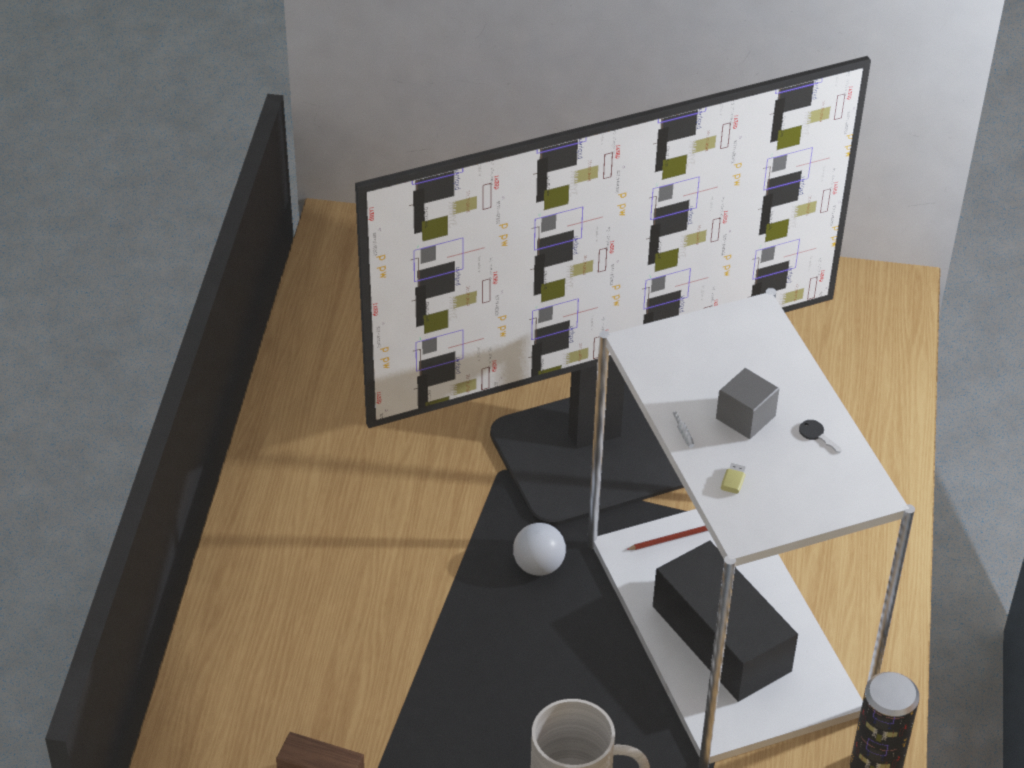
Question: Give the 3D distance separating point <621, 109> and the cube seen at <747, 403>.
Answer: Roughly 0.67 m in a straight line.

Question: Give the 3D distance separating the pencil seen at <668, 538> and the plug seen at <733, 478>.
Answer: Roughly 0.37 m in a straight line.

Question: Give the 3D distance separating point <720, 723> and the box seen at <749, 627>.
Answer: Roughly 0.10 m in a straight line.

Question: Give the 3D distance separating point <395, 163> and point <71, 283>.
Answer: Roughly 1.15 m in a straight line.

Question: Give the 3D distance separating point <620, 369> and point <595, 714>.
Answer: Roughly 0.34 m in a straight line.

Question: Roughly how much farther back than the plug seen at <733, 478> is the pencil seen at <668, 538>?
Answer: The pencil seen at <668, 538> is 0.36 m farther back.

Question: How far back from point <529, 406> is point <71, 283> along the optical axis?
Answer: Around 1.17 m, I think.

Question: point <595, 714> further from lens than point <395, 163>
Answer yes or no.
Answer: No.

